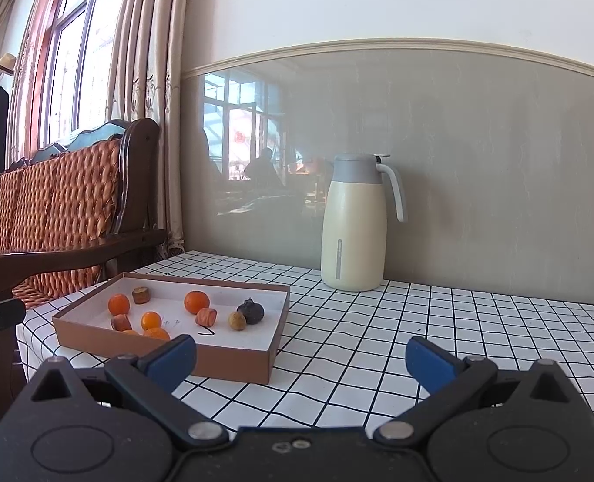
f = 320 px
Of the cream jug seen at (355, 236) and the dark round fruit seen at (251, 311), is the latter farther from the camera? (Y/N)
N
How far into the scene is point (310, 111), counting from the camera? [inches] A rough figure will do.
31 inches
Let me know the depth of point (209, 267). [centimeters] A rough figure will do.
79 centimeters
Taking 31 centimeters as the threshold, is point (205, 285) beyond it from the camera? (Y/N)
Y
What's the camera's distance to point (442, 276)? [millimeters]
707 millimeters
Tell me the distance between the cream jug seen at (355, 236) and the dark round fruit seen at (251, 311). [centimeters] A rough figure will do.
26 centimeters
